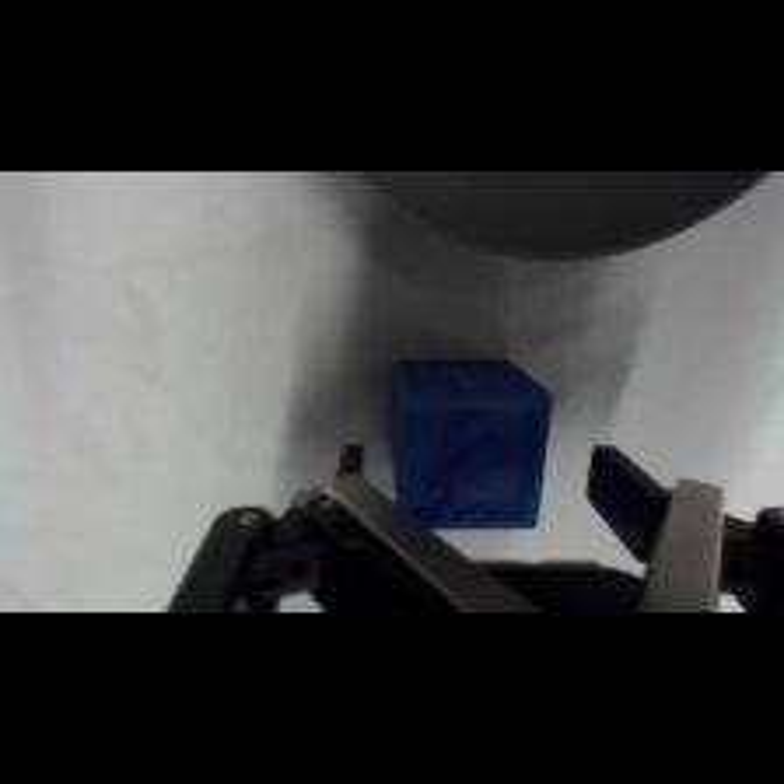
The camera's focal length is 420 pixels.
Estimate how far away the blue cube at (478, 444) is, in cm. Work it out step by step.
Real size ≈ 5.5 cm
Edges: (397, 444), (544, 444)
Size in the image = 544 − 397 = 147 px
Depth = focal length × real size / size in the image = 420 × 5.5 / 147 = 15.7 cm
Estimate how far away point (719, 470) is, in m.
0.221
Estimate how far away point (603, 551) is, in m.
0.234
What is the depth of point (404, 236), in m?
0.182
